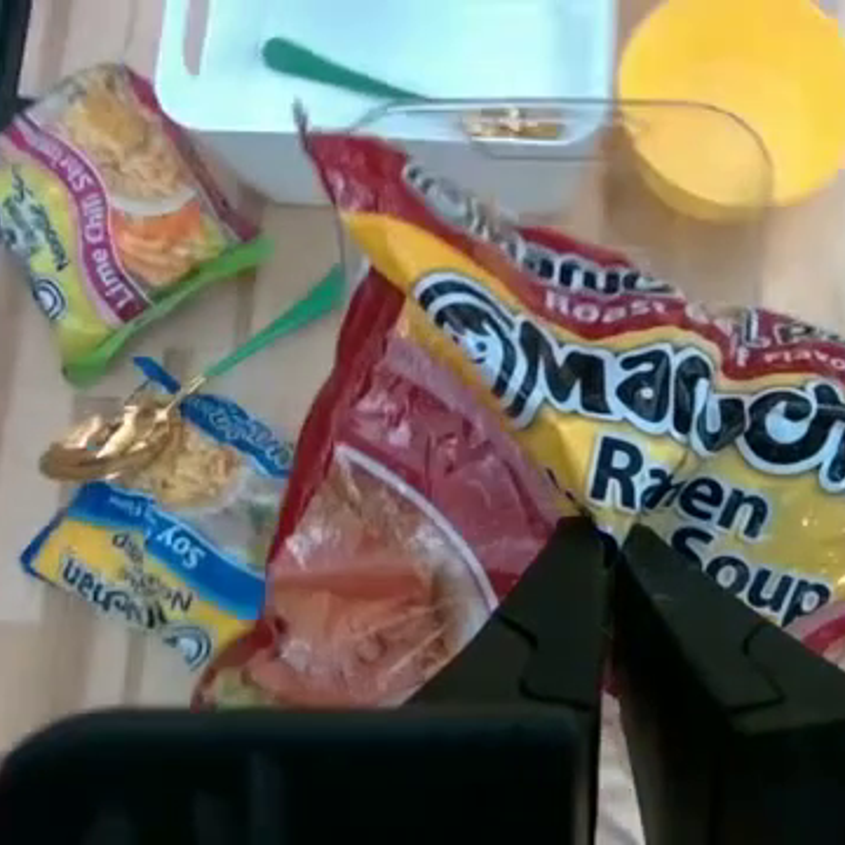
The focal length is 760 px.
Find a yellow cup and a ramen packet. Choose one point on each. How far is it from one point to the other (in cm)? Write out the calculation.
Yellow cup: at (754, 57), depth ≈ 37.6 cm
Ramen packet: at (102, 203), depth ≈ 35.5 cm
Difference across the image ≈ 32.2 cm
Depth difference = 37.6 - 35.5 = 2.1 cm
Distance = sqrt(difference across the image^2 + depth difference^2) = sqrt(32.2^2 + 2.1^2) = 32.3 cm
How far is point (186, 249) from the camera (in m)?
0.356
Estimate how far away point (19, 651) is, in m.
0.358
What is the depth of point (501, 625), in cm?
7.3
